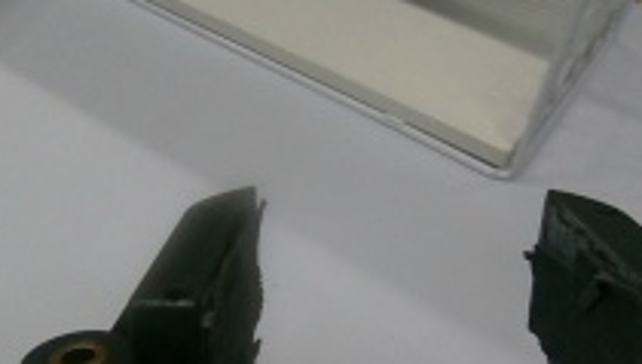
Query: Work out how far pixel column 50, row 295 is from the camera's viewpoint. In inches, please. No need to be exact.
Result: 9 in.
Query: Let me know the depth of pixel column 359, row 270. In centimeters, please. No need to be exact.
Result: 25 cm.
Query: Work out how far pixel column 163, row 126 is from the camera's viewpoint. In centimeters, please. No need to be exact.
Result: 30 cm.
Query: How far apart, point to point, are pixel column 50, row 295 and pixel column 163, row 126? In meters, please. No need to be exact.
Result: 0.10 m.
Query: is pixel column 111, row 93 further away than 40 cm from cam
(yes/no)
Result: No.
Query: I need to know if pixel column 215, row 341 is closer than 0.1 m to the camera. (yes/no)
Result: Yes.
